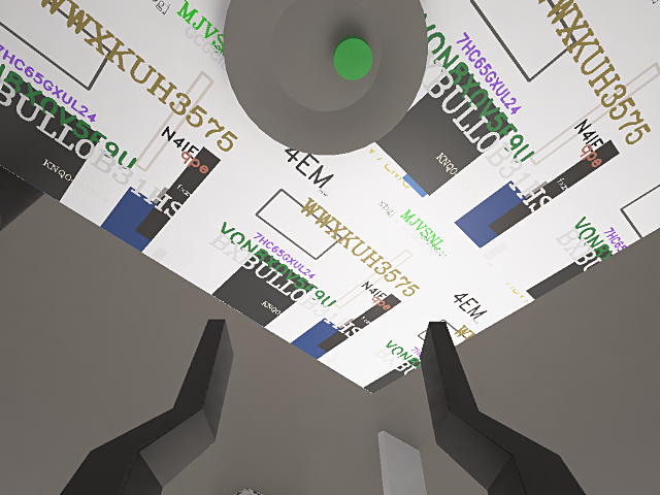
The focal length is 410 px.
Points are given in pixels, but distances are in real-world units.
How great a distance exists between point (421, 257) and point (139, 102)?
1.097 feet

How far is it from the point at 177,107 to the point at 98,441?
2037 millimetres

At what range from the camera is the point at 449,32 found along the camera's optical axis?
0.34 meters

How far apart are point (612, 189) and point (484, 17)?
231mm

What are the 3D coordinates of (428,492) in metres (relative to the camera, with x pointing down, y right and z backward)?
(1.305, 0.525, -2.167)

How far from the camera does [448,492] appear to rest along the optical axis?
2166mm

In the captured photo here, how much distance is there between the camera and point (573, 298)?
4.380 ft

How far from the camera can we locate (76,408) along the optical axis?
1717 mm

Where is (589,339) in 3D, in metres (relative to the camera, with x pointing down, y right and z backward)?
(0.330, 0.927, -1.453)

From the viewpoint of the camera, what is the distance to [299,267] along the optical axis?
48.9 centimetres

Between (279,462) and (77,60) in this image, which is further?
(279,462)

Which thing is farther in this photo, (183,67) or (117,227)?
(117,227)

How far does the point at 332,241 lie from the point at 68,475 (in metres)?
2.39

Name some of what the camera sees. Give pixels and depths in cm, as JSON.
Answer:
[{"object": "plate", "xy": [306, 77], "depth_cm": 35.7}, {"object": "cap", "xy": [353, 58], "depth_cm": 33.3}]

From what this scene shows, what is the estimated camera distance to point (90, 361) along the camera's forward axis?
1.53 metres

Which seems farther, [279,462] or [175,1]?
[279,462]

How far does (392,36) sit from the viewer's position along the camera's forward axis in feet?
1.09

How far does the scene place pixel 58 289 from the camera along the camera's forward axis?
131.7cm
